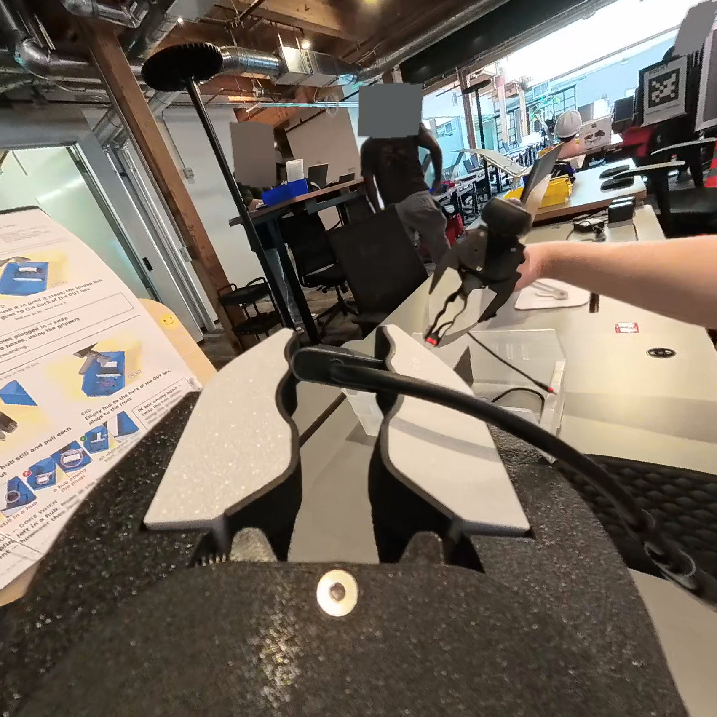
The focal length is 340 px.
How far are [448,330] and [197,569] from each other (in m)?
0.40

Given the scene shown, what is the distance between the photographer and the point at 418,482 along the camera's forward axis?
0.07 metres

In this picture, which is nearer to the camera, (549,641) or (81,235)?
(549,641)

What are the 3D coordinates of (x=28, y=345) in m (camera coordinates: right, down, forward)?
(-0.386, -0.016, 0.376)

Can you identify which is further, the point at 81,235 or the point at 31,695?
the point at 81,235

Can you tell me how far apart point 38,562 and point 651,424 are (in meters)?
0.73

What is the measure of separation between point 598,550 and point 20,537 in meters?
0.49

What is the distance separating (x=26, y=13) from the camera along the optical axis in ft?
7.12

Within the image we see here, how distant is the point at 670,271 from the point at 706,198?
6.756ft

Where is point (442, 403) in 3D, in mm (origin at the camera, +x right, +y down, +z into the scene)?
(21, 12, 88)

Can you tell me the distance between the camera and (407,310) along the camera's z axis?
120.6 centimetres

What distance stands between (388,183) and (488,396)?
93.88 inches

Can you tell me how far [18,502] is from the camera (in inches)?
13.27

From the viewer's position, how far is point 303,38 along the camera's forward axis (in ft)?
15.39

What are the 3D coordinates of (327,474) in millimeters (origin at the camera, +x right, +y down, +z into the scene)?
(-50, 185, 540)

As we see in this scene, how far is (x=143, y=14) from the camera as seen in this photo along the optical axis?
2193 mm

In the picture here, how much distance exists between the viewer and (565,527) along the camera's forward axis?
6.4 cm

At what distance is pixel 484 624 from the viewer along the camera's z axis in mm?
48

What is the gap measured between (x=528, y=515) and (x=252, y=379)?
0.07m

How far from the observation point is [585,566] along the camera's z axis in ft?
0.19
